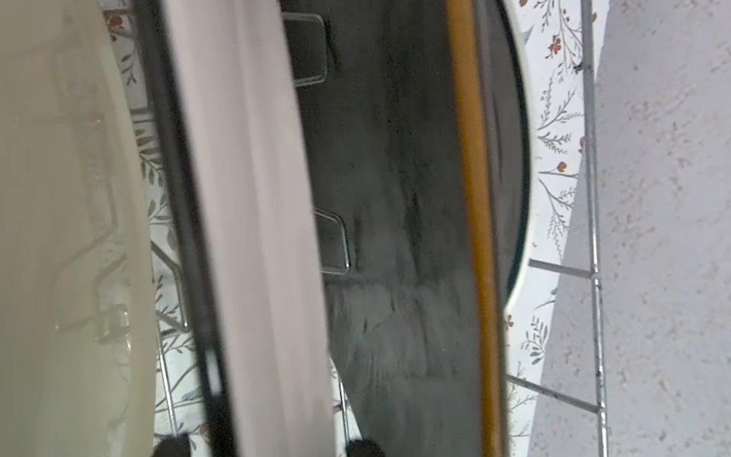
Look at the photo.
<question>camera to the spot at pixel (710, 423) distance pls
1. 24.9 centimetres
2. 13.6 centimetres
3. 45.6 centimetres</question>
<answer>3</answer>
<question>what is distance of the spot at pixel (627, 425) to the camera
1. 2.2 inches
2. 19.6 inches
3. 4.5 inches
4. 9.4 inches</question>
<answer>2</answer>
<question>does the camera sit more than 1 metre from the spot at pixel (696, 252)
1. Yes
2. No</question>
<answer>2</answer>
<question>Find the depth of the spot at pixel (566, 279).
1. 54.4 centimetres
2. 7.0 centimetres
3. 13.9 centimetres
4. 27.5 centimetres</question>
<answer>1</answer>
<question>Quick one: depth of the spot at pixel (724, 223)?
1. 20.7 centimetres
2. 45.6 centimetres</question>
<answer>2</answer>
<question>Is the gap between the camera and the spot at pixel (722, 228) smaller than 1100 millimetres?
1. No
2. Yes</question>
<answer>2</answer>
